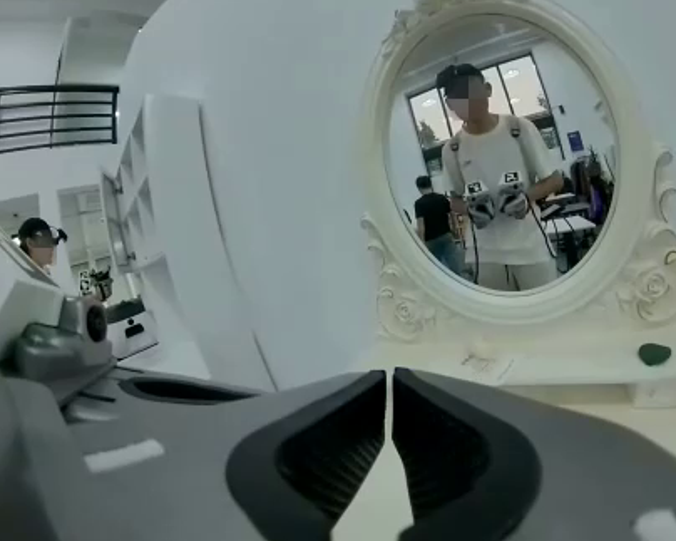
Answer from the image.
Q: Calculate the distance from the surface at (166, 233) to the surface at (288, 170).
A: 57.3 centimetres
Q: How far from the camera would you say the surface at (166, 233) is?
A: 91.2 centimetres
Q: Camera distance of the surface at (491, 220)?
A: 42.9 centimetres
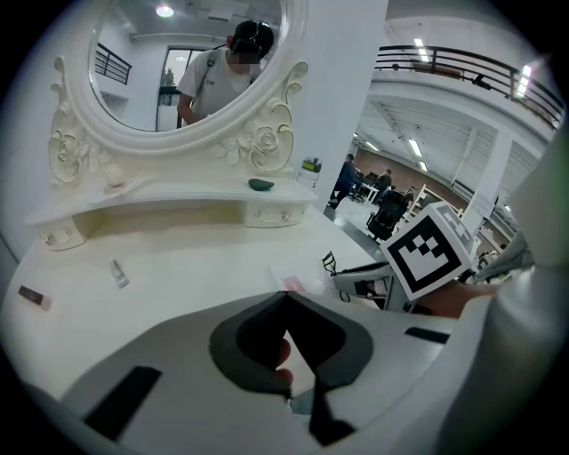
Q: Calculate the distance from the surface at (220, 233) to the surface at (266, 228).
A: 10.5 centimetres
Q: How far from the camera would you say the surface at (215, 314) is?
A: 6.8 centimetres
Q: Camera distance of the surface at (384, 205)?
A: 218.9 centimetres
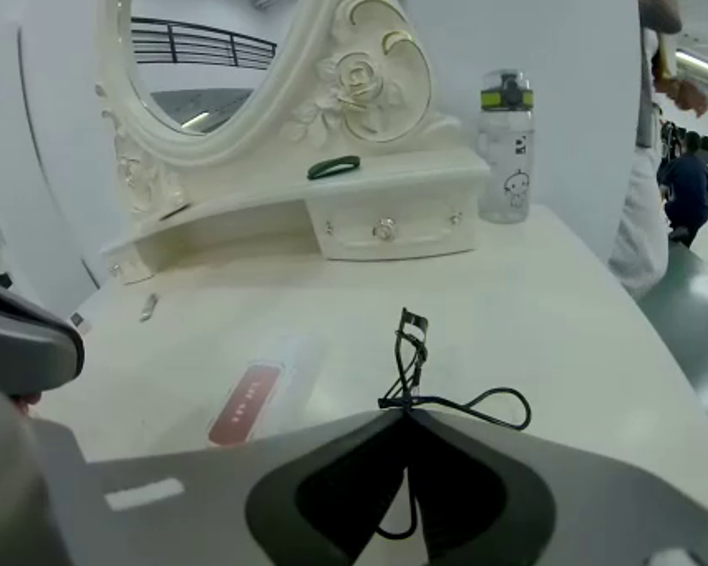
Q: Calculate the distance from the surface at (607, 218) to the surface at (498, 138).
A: 25.7 centimetres
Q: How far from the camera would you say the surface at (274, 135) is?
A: 33.0 centimetres
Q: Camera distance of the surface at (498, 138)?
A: 22.5 centimetres
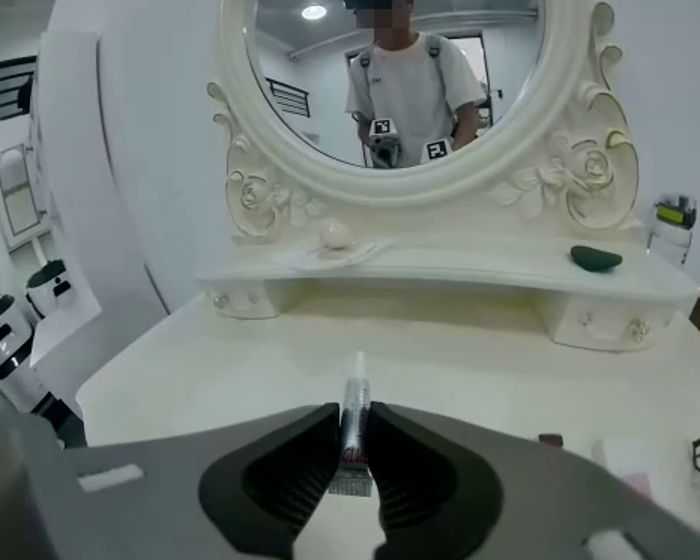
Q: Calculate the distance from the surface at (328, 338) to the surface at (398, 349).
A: 9.3 centimetres
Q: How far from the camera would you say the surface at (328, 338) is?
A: 28.7 centimetres
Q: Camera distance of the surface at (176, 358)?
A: 29.3 centimetres
